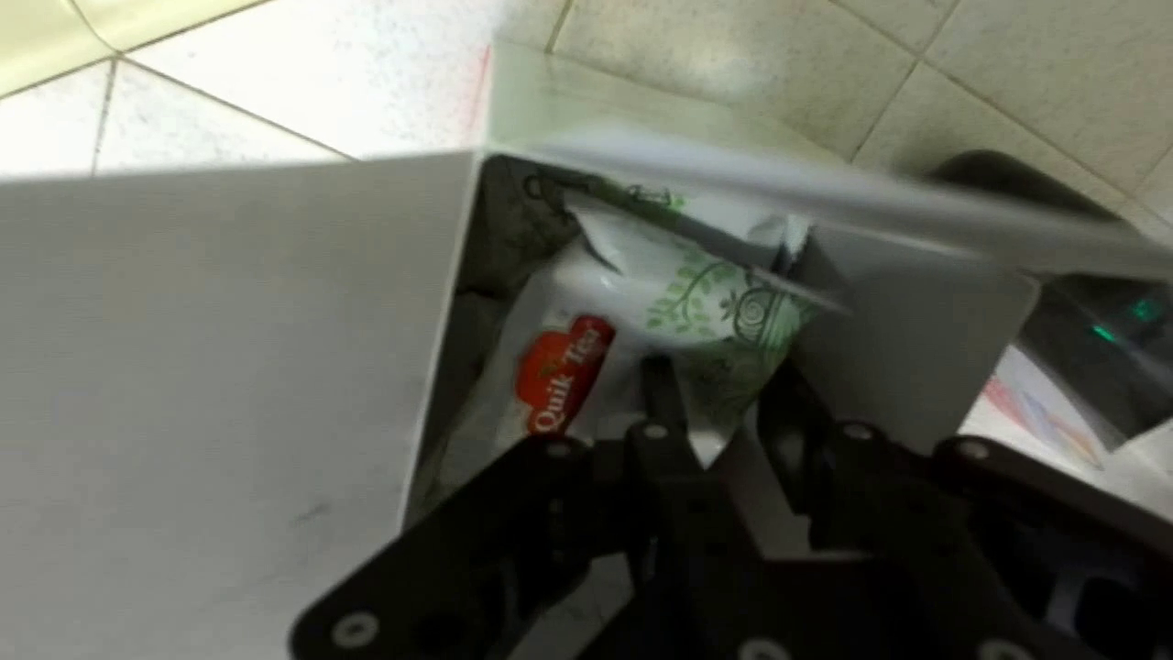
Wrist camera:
I need the length of the red label. Answer in millimetres. Reply in plain English.
=> Tip to tip, the red label measures about 29 mm.
Give the depth of the white package relative to the camera. Answer in millimetres. Reply in plain English.
=> The white package sits 155 mm from the camera.
depth of the open carton
Answer in millimetres. Reply in plain English.
=> The open carton sits 158 mm from the camera.
How wide is the red label, so I know how far to open the claw? Answer in millimetres. Reply in plain English.
=> Width-wise, the red label comes in at 18 mm.
What's the distance to the red label from the camera position? Answer in millimetres. Reply in plain English.
=> Relative to the camera, the red label sits at a depth of 152 mm.
